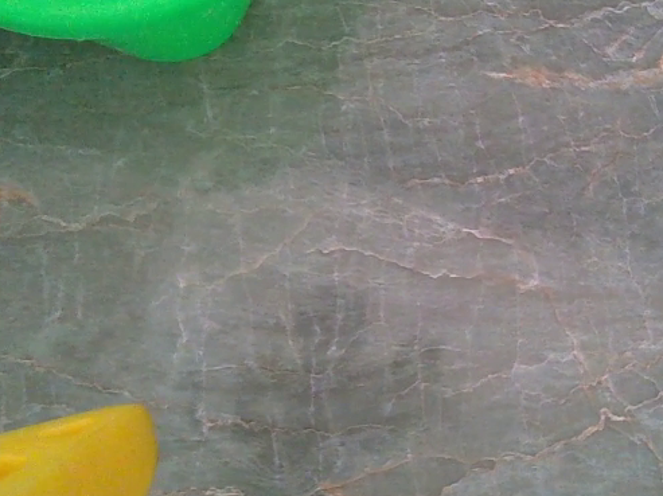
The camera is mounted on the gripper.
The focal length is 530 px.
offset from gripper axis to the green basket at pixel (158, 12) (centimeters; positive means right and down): [-7.0, -6.1]
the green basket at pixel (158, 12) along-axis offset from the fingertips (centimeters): 8.3
